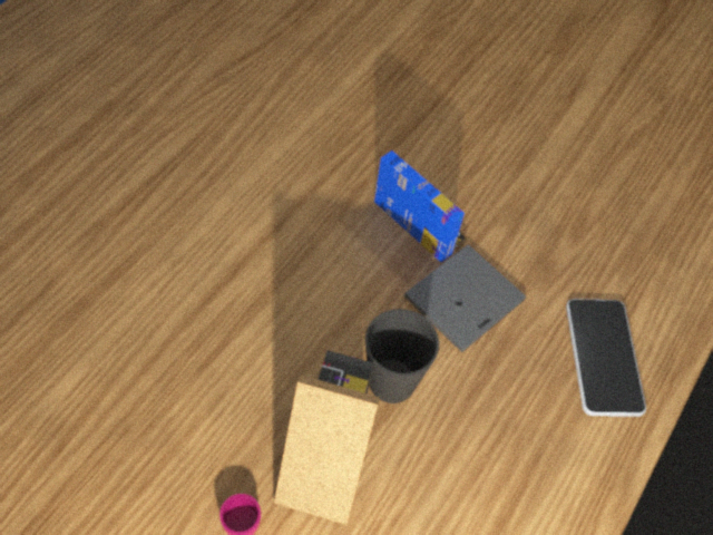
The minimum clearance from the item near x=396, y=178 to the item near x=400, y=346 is 0.146 m.
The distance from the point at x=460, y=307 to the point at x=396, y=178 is 0.184 m.
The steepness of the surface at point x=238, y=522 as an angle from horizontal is 0 degrees.
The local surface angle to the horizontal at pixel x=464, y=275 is 0 degrees.
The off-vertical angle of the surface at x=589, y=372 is 90 degrees.
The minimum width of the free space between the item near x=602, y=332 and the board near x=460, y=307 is 0.054 m.
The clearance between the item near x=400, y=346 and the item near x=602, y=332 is 0.200 m.
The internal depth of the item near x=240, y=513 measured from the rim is 0.027 m.
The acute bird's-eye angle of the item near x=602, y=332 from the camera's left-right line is 89 degrees.
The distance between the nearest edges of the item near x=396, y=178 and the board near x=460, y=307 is 0.005 m.
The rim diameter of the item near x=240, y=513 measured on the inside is 0.038 m.
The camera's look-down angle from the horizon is 58 degrees.
